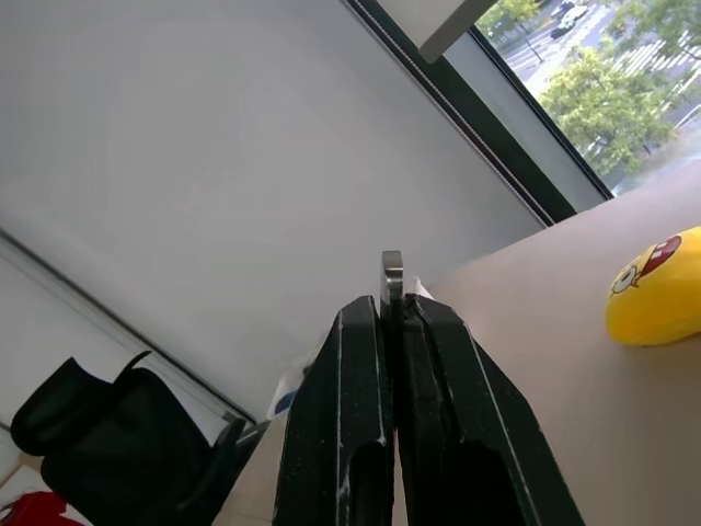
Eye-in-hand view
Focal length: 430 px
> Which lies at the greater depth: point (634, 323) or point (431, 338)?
Point (634, 323).
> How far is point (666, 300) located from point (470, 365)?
25.4 cm.
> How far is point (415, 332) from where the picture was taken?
7.9 cm.
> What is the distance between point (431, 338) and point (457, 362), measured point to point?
0.8 cm.
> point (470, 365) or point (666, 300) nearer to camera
Point (470, 365).
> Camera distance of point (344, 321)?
7.8 cm.
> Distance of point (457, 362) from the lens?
6.8 cm.
